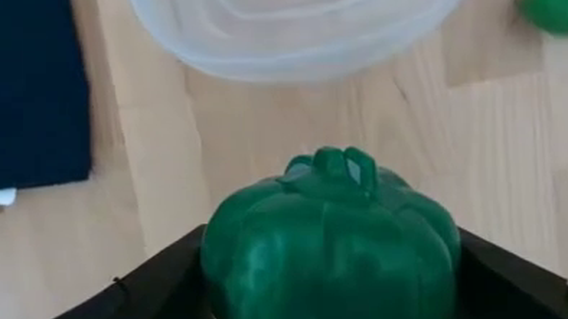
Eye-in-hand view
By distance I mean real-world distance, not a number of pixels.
distance from the spot at pixel column 473, row 133 to the spot at pixel column 48, row 72 is roughly 24 centimetres
distance from the spot at pixel column 302, row 19 to the spot at pixel column 437, row 283 is roughly 20 centimetres
distance from the spot at pixel column 539, row 289 to the spot at pixel column 349, row 240 is roughly 3 centimetres
The camera sees the spot at pixel column 48, row 72 at a depth of 27 centimetres.
The spot at pixel column 302, row 19 lies at roughly 25 centimetres from the camera.
